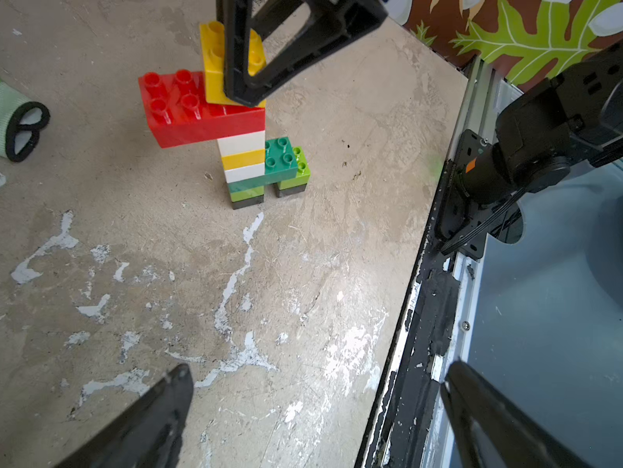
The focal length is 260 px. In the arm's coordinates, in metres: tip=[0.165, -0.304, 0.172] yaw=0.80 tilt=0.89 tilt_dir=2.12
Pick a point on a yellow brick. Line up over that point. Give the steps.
Yellow brick: at (240, 160)
Spot straight below the gripper: (270, 357)
Offset right in the picture ≈ -0.043 m
Offset up in the picture ≈ 0.127 m
Picture right, in the arm's axes = (cos(yaw), sin(yaw)) = (cos(0.80), sin(0.80)) = (0.697, 0.717)
Picture up, in the arm's axes = (-sin(yaw), cos(yaw)) = (-0.717, 0.697)
Move = offset right * picture right + offset up * picture up = -0.043 * (0.697, 0.717) + 0.127 * (-0.717, 0.697) = (-0.121, 0.058) m
Goal = tip + move = (0.165, -0.304) + (-0.121, 0.058) = (0.044, -0.246) m
Length of the move = sqrt((-0.121)^2 + 0.058^2) = 0.134 m
Already lined up (within 0.02 m)? 0.134 >= 0.02, so no
